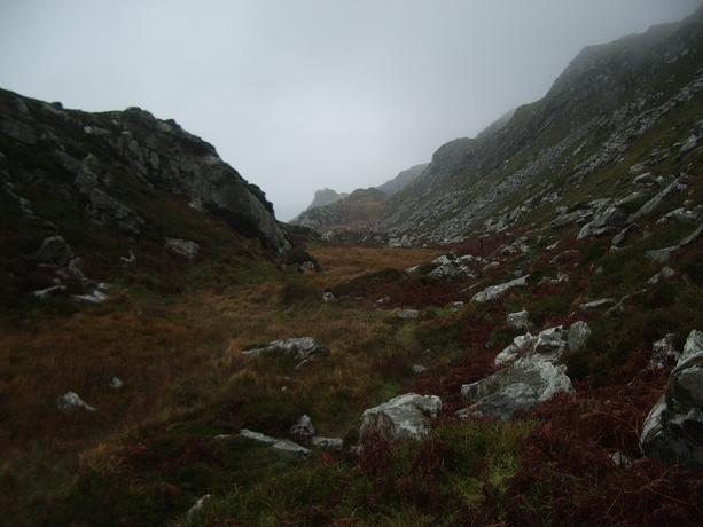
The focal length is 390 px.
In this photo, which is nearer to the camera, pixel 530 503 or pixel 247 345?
pixel 530 503

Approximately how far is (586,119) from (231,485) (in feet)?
266

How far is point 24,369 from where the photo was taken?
1111 centimetres

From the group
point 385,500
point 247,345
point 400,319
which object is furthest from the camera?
point 400,319

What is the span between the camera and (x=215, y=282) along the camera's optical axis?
28562mm

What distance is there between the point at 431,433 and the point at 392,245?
6447cm

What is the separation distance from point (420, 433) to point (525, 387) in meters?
2.25

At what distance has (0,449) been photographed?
777 centimetres

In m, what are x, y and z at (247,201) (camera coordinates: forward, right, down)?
(42.78, -11.36, -6.80)

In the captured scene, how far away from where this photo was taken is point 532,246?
25.6 meters

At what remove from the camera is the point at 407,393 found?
895cm

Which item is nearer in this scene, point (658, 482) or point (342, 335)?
point (658, 482)

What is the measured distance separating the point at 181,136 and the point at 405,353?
41607mm

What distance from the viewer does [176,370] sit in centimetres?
1232

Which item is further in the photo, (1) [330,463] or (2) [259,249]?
(2) [259,249]

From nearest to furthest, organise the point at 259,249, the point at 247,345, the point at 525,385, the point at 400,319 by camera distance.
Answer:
the point at 525,385, the point at 247,345, the point at 400,319, the point at 259,249

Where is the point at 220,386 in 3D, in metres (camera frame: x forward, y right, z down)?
(10.88, -3.62, 3.41)

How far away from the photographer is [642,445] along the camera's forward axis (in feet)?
14.3

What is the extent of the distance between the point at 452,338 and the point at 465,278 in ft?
35.0

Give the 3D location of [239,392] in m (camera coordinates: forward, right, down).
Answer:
(10.15, -2.90, 3.33)

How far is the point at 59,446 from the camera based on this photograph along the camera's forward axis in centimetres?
795

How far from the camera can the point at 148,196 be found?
3544 centimetres

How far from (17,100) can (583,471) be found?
4483 centimetres
